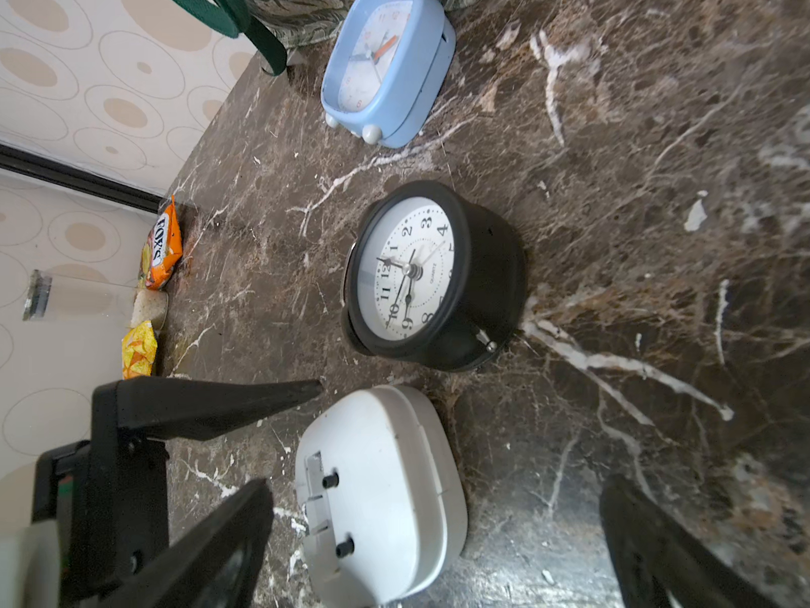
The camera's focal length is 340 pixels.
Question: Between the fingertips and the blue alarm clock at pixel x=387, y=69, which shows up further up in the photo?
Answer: The blue alarm clock at pixel x=387, y=69.

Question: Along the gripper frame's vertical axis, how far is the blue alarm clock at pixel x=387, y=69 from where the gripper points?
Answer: 114 mm up.

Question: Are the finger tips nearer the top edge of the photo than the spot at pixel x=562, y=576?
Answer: Yes.

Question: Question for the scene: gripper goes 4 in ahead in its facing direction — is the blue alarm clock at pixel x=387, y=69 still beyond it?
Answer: Yes.

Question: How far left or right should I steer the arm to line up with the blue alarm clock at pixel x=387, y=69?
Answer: 32 mm to the left.

